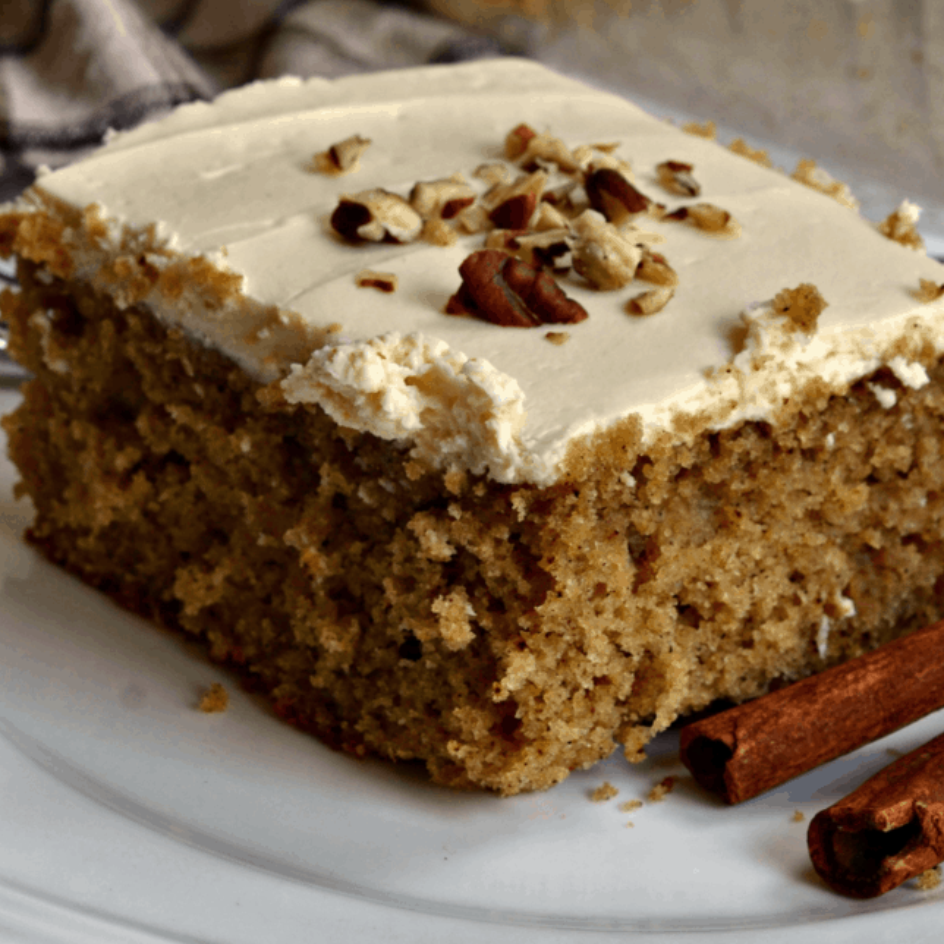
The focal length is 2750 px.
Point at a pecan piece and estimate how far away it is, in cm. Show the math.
Position in the image: (512, 292)
Edge pixels: (462, 279), (588, 315)
Apparent size = √((588 − 462)² + (315 − 279)²) = 131 px
Actual size ≈ 1.3 cm
Distance from the camera = focal length × actual size ÷ apparent size = 2750 × 1.3 ÷ 131 = 27.3 cm
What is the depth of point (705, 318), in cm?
26.5
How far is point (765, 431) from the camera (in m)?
0.27
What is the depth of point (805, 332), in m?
0.26
